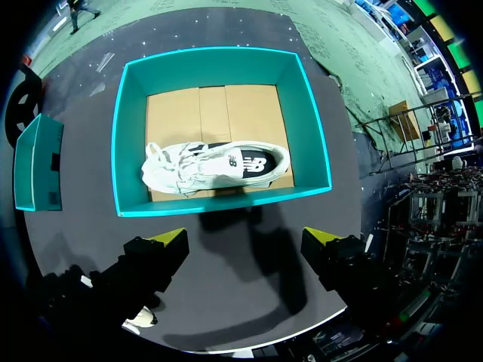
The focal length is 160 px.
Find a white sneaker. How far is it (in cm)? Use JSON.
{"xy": [183, 169], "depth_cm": 26.2}
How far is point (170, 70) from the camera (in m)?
0.267
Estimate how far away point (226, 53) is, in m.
0.256
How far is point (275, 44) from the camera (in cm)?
131.1
